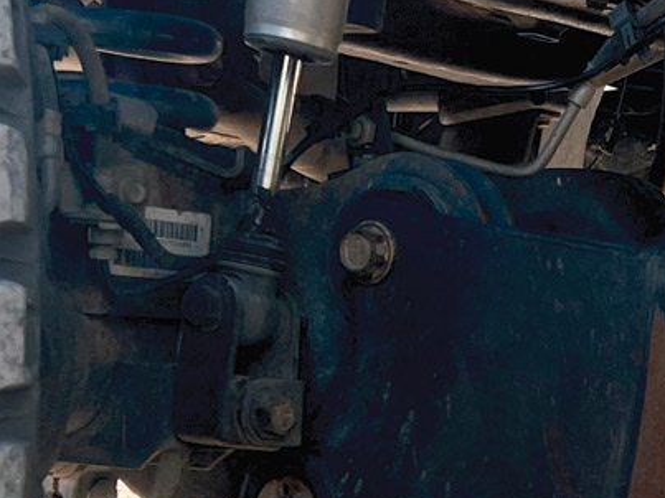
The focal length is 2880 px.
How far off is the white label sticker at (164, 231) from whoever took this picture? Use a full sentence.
The white label sticker at (164, 231) has a depth from the camera of 145.0 centimetres.
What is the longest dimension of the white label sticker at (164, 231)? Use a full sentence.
At full length, the white label sticker at (164, 231) measures close to 6.2 centimetres.
